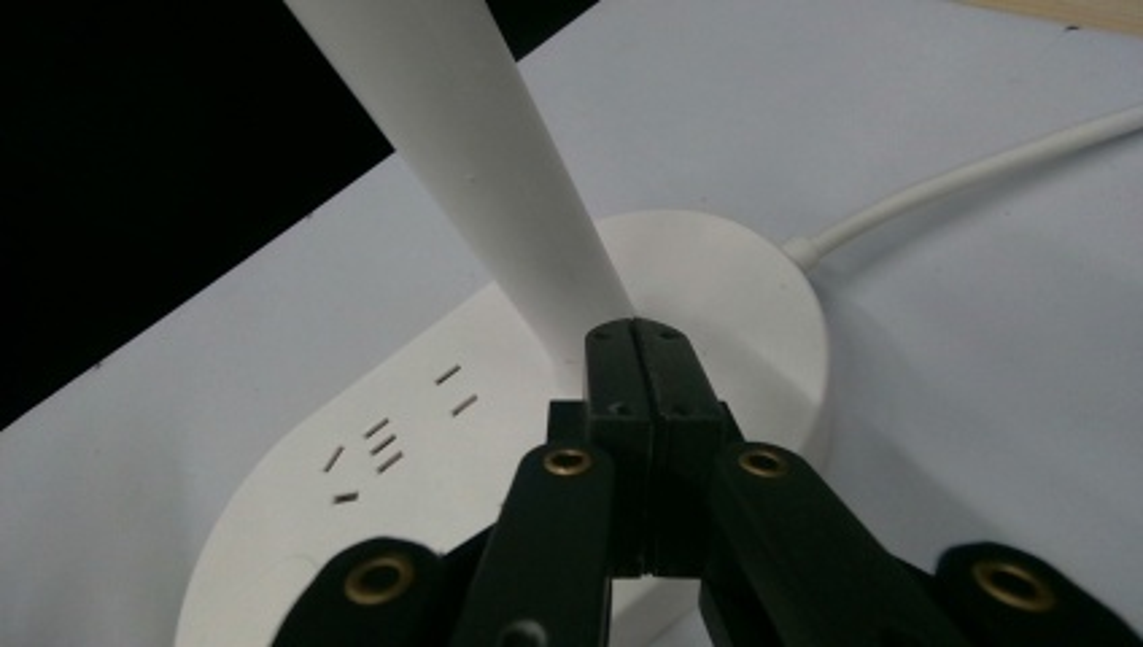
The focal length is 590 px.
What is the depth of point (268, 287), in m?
0.280
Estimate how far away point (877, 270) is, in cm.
17.0
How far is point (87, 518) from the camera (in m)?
0.231
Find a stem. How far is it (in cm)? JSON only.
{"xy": [473, 149], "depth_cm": 8.6}
